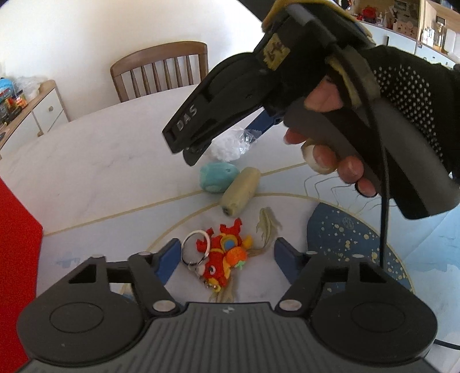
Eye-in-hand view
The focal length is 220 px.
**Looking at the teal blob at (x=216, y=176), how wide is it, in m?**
Maybe 0.033 meters.

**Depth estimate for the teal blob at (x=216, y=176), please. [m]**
Estimated at 0.195 meters.

